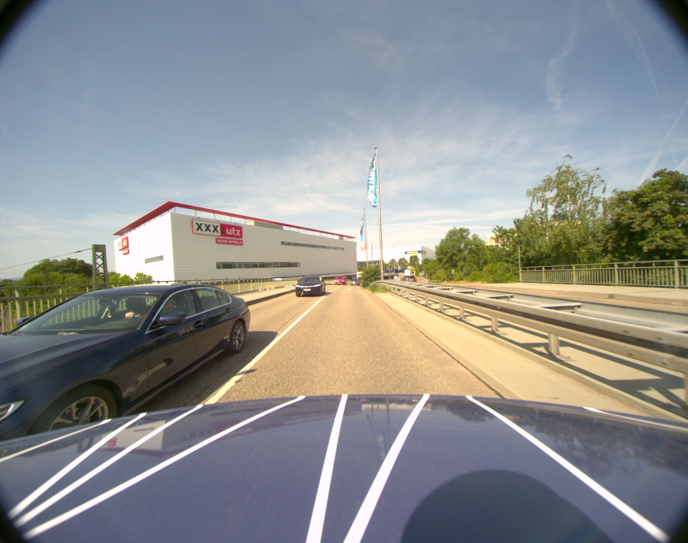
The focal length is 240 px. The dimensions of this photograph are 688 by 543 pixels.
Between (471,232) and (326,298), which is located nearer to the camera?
(326,298)

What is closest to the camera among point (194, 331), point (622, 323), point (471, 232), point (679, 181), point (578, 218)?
point (194, 331)

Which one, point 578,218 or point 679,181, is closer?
point 679,181

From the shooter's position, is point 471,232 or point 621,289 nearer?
point 621,289

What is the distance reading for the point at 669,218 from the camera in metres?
11.3

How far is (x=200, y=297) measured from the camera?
13.8 feet

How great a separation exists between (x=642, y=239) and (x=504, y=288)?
6.55 metres

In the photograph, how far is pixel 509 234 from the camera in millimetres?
23621

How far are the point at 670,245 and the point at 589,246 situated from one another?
4.91 meters

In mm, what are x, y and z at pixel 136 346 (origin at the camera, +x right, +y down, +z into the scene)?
(-2341, 807, 2708)

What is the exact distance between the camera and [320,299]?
1605 cm

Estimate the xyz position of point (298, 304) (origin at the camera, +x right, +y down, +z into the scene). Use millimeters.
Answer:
(-2659, 1719, 13671)

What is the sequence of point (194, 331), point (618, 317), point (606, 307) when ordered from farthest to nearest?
point (606, 307)
point (618, 317)
point (194, 331)

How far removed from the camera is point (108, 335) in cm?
377

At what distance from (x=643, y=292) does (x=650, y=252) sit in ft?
10.7

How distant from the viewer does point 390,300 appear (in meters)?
12.8

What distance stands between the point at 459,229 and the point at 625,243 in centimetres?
2116

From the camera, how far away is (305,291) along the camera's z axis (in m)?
17.1

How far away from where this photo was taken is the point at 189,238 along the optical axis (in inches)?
2966

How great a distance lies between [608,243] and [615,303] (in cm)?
572

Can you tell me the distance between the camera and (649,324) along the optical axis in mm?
6076

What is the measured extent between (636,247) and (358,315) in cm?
1473

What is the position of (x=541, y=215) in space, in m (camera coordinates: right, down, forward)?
(13.34, -4.01, 16.41)
